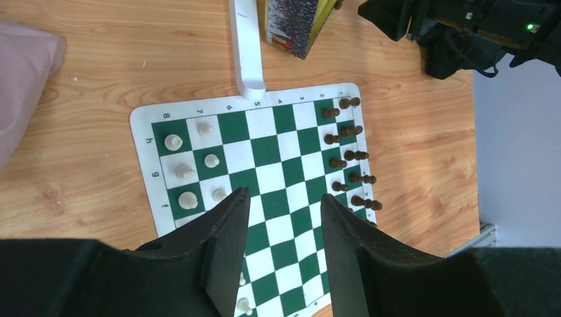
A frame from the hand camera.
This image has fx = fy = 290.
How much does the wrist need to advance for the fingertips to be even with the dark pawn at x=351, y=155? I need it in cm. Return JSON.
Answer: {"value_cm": 21.3}
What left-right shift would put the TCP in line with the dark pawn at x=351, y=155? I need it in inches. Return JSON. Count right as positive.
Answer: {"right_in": 3.9}
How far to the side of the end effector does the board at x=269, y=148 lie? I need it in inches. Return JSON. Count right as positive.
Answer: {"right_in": -0.9}
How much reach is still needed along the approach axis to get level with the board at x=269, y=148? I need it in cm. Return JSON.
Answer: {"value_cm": 17.7}
